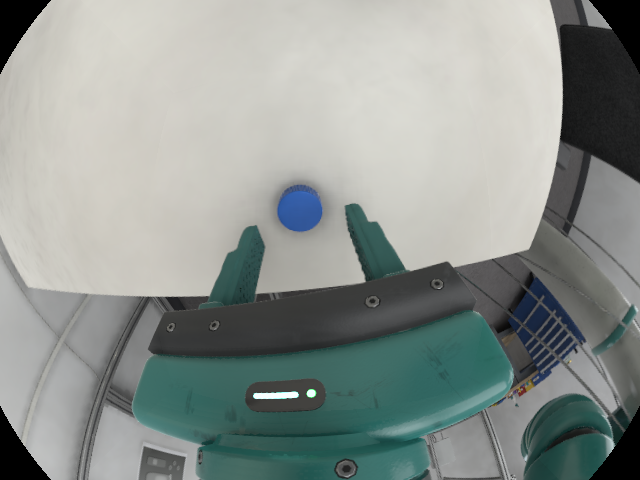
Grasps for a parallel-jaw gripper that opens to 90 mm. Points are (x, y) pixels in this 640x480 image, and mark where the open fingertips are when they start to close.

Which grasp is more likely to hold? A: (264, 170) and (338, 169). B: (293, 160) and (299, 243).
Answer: B

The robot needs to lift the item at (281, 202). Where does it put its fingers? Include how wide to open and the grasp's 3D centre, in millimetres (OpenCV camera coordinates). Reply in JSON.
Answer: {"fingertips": [[266, 205], [335, 205]], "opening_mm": 56, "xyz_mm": [-15, -28, 173]}

